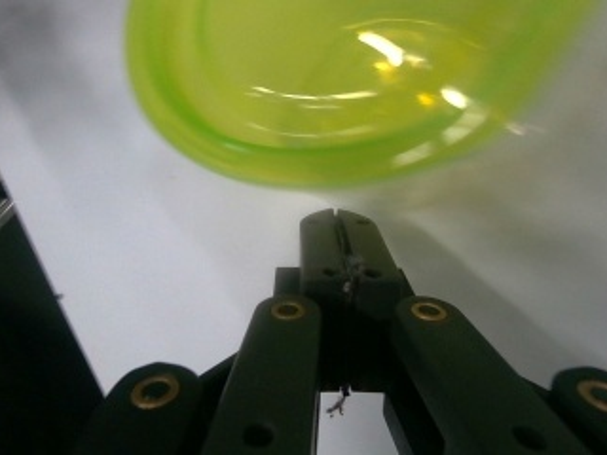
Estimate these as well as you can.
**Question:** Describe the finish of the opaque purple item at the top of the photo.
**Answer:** It's shiny, but translucent lime green, not opaque purple.

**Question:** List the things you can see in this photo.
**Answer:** A translucent lime-green dish-like item, a pale surface, and a dark gripper with brass-coloured rings are in view.

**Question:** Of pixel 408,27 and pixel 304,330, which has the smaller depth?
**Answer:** Pixel 304,330

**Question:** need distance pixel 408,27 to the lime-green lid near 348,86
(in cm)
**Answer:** 2.9 cm

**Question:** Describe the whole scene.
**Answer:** A dark gripper with its jaws together reaches in from the bottom over a pale surface. Ahead of it is a shiny, see-through, rounded item, partly cut off by the top of the photo. A dark area shows beyond the edge of the surface on the left.

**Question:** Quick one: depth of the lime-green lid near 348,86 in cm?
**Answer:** 14.7 cm

